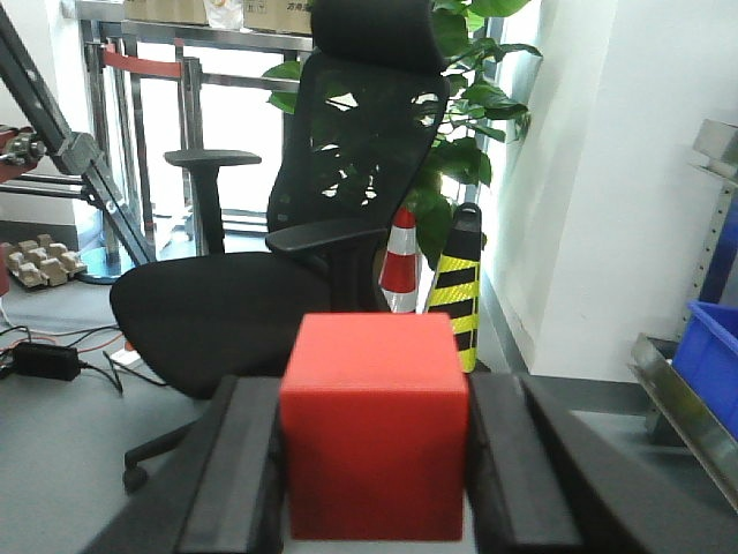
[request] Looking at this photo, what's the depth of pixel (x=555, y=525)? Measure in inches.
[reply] Pixel (x=555, y=525) sits about 3 inches away.
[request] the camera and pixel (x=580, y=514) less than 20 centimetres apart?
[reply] yes
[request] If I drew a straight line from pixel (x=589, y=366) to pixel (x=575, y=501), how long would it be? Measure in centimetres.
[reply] Approximately 169 centimetres.
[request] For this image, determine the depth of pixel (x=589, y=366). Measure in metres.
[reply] Somewhere near 1.63 metres.
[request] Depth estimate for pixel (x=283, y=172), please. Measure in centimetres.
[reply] About 152 centimetres from the camera.
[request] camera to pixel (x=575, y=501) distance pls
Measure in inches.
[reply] Roughly 3 inches.
